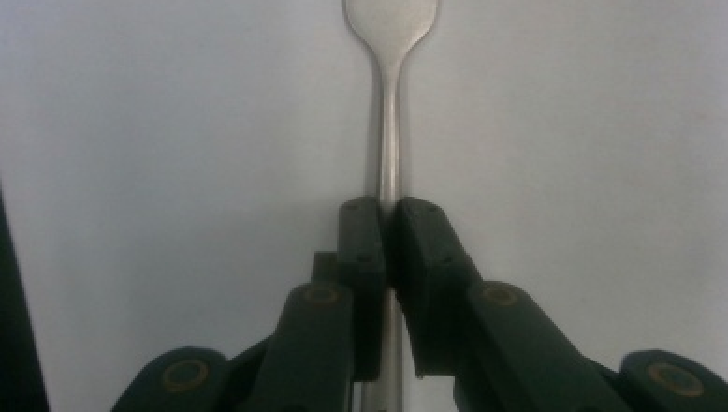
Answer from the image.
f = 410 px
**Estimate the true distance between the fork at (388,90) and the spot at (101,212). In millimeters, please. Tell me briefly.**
About 81mm, straight-line.

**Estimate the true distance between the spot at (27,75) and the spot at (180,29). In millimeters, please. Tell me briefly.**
About 40mm, straight-line.

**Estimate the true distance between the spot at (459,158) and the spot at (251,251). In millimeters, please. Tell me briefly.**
About 62mm, straight-line.

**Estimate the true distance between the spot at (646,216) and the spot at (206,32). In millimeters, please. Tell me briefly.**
About 129mm, straight-line.

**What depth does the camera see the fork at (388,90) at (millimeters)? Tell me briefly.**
104mm from the camera.

